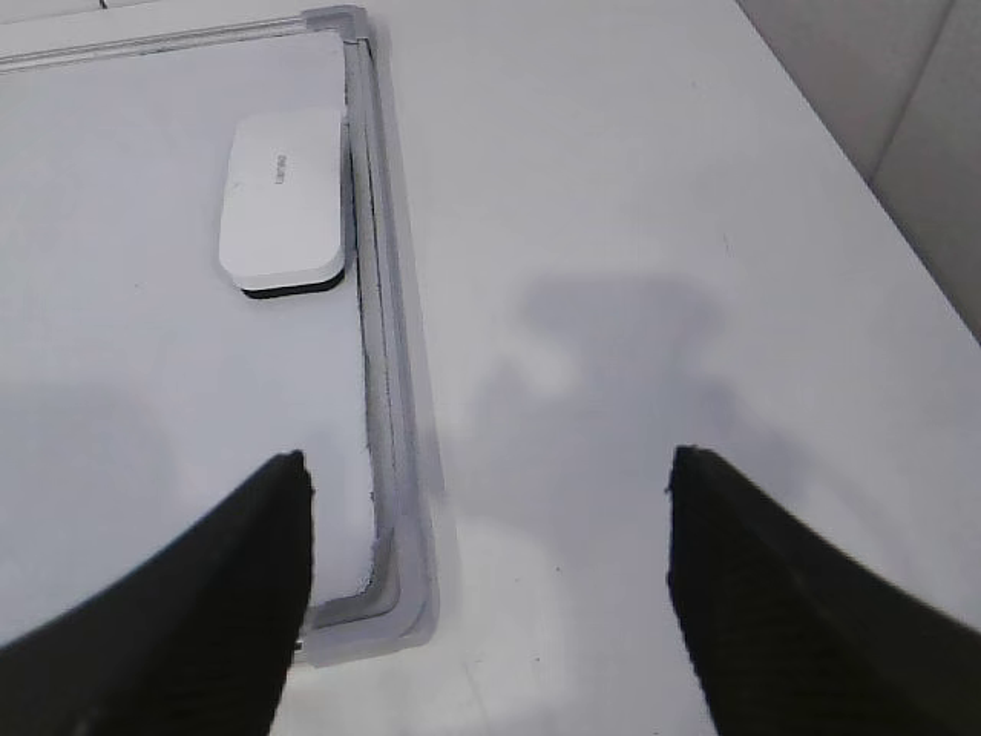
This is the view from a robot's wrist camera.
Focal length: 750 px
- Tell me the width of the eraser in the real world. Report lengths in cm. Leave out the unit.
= 6.0
